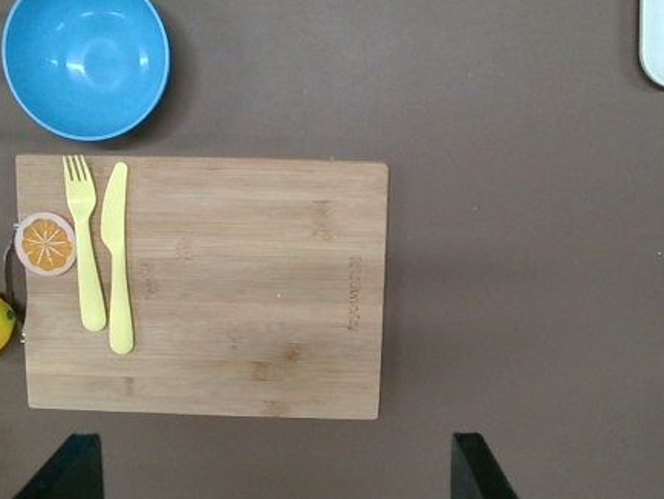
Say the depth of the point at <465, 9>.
50.3 centimetres.
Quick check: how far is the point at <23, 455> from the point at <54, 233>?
About 22.8 centimetres.
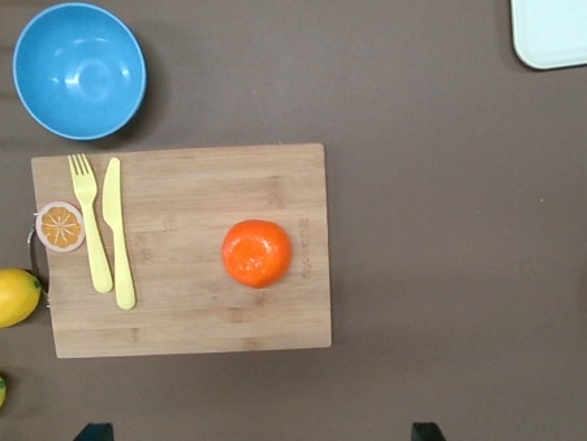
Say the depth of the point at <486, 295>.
59.4 centimetres.
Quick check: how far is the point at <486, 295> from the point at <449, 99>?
About 23.3 centimetres.
